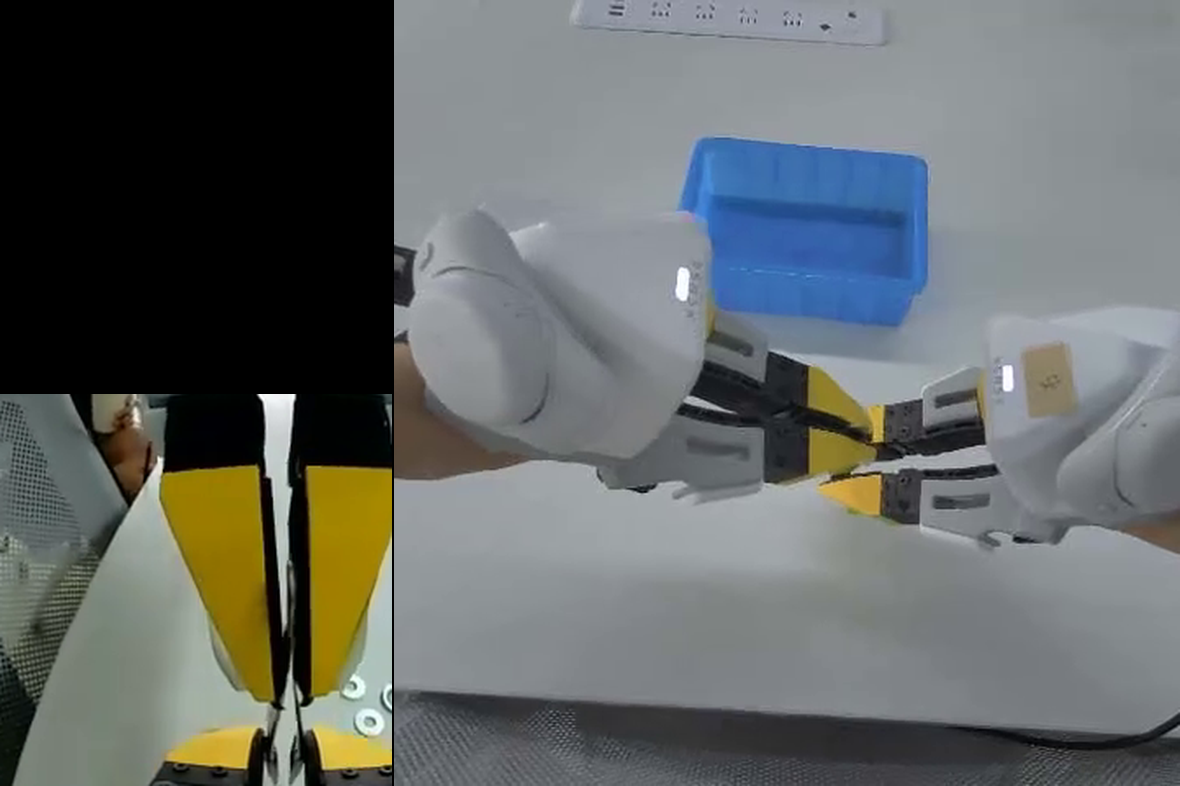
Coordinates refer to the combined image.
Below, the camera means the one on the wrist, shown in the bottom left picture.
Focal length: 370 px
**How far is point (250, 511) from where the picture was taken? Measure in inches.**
3 inches from the camera.

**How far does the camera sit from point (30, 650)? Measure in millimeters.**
I'd estimate 215 millimeters.

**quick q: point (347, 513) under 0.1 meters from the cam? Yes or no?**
Yes.

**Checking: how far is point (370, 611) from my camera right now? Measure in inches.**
Roughly 9 inches from the viewpoint.

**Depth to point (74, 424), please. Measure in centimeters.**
I'd say 26 centimeters.

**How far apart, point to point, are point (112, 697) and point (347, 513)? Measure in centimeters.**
Around 15 centimeters, point to point.

